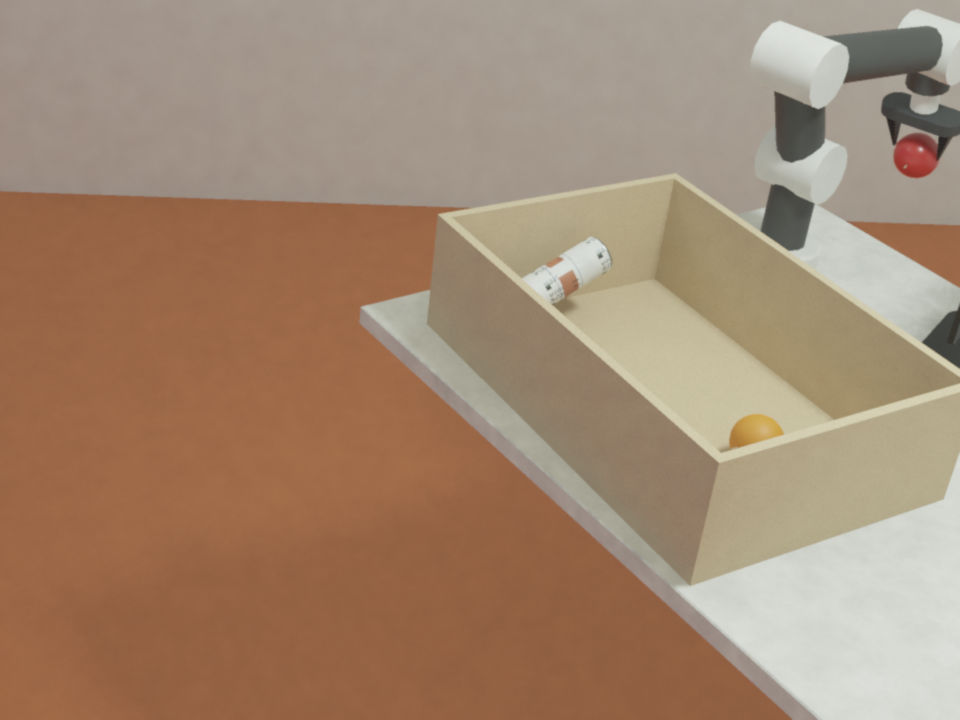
* **the spot at pixel (729, 417) depth from viewpoint:** 6.4 ft
* **Euclidean the spot at pixel (920, 157)–the can at pixel (571, 270):** 2.7 ft
* **the can at pixel (571, 270) depth estimate:** 6.7 ft
* **measured distance the spot at pixel (621, 478) to the spot at pixel (900, 118):** 3.6 ft
* **measured depth of the spot at pixel (920, 157):** 8.4 ft
* **the spot at pixel (741, 10) depth value:** 14.0 ft
* **d_depth(the spot at pixel (515, 4), the spot at pixel (621, 478)):** 8.0 ft
* **distant one of the spot at pixel (443, 322), the spot at pixel (900, 118):** the spot at pixel (900, 118)
